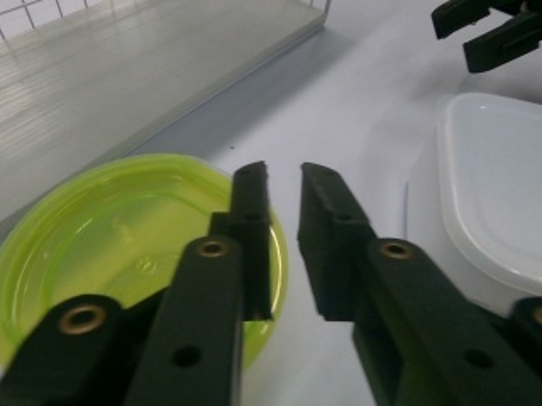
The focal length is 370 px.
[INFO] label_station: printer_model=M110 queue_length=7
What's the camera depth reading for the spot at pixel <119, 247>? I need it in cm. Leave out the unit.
18
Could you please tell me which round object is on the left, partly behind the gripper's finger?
A yellow-green round plastic item
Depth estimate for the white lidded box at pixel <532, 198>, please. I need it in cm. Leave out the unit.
17
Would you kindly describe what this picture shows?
A dark gripper is held over a white surface with a round yellow-green plastic item, a white lidded container, and a pale flat panel beside some white wire mesh.
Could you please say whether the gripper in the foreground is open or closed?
It is slightly open, with a narrow gap between its fingers.
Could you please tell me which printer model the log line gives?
The printer model given is M110.
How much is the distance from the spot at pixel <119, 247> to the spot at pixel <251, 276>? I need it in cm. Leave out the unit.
11
